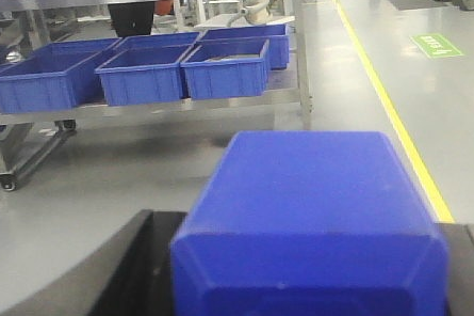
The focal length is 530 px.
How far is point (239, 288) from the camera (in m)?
0.07
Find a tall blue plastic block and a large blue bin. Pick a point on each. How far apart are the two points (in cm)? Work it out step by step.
Tall blue plastic block: at (310, 257), depth ~ 7.4 cm
Large blue bin: at (281, 57), depth ~ 248.9 cm
Offset across the image ~ 41.7 cm
Depth offset = 248.9 - 7.4 = 241.5 cm
Total distance = sqrt(offset across the image**2 + depth offset**2) = sqrt(41.7**2 + 241.5**2) = 245.1 cm
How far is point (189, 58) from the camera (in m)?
2.20
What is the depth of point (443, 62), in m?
3.54
